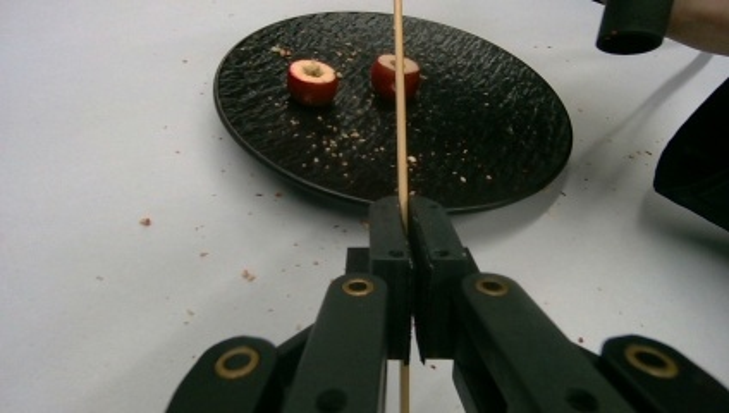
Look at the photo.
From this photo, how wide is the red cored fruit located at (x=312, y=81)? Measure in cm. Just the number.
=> 2.8
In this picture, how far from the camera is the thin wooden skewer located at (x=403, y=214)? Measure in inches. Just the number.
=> 3.9
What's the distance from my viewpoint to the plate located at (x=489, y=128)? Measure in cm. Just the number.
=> 22.6
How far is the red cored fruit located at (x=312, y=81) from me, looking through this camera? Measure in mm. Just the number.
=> 204
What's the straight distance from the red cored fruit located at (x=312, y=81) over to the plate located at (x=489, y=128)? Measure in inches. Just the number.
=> 4.3
